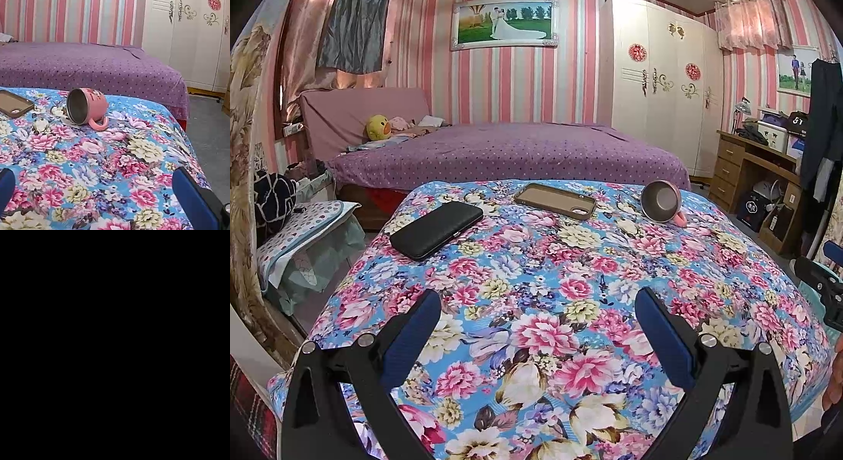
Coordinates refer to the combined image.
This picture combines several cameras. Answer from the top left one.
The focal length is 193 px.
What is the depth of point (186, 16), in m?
2.04
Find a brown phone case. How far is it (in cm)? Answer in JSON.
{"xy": [9, 103], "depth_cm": 46.3}
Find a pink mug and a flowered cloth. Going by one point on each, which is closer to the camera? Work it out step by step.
Pink mug: at (87, 110), depth: about 37.6 cm
Flowered cloth: at (35, 156), depth: about 30.0 cm
Depths: 30.0 < 37.6
Closer to the camera: flowered cloth
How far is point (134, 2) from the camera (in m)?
2.54
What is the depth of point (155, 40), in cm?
220.3
